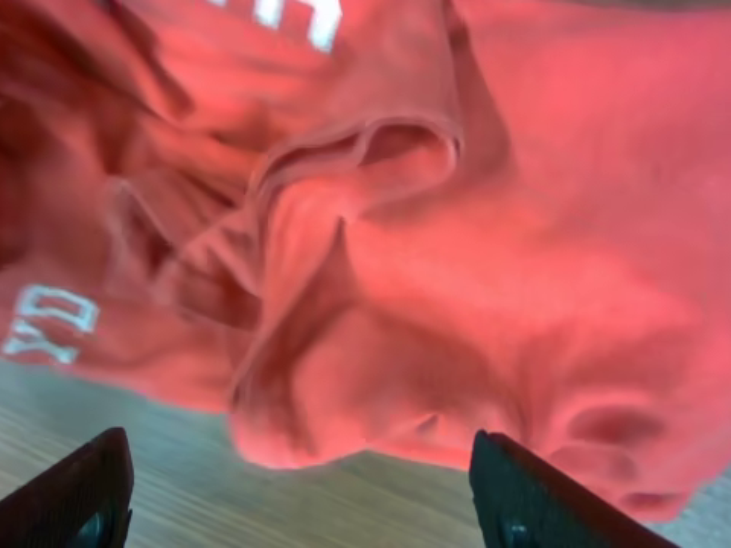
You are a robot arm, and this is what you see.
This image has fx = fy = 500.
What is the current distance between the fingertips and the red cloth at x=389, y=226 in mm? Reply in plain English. About 92 millimeters from the red cloth.
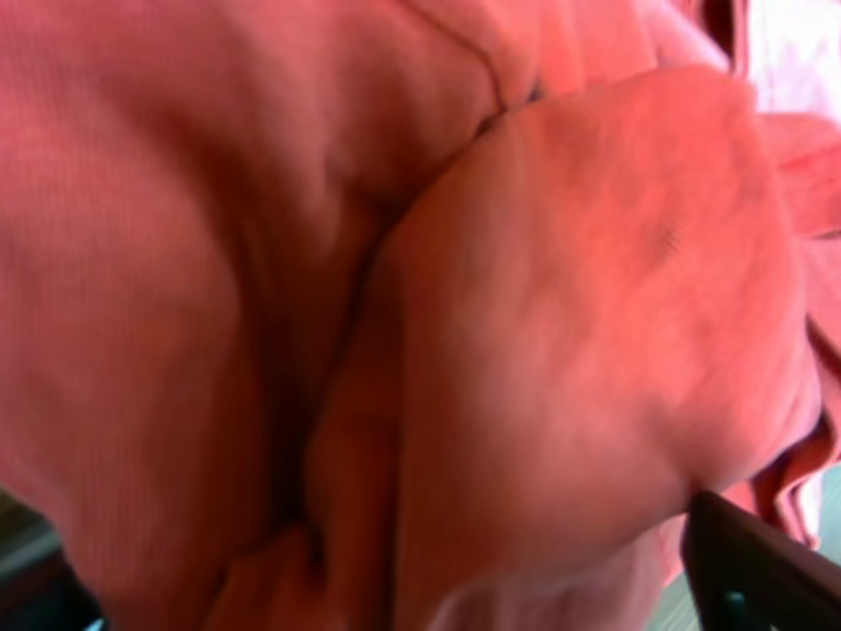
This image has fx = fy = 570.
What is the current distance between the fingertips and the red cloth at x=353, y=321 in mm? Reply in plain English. About 35 millimeters from the red cloth.
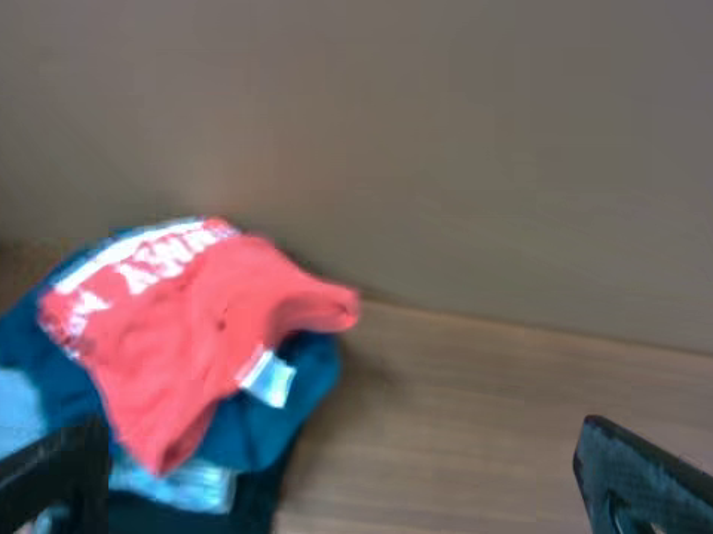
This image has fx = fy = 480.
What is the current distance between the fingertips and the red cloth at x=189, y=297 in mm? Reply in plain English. About 332 millimeters from the red cloth.
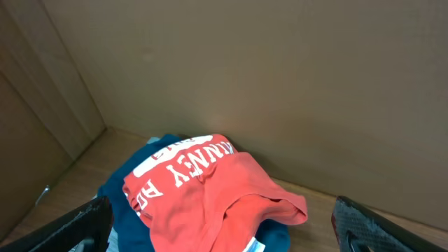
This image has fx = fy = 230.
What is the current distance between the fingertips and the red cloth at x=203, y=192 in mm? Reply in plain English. About 237 millimeters from the red cloth.
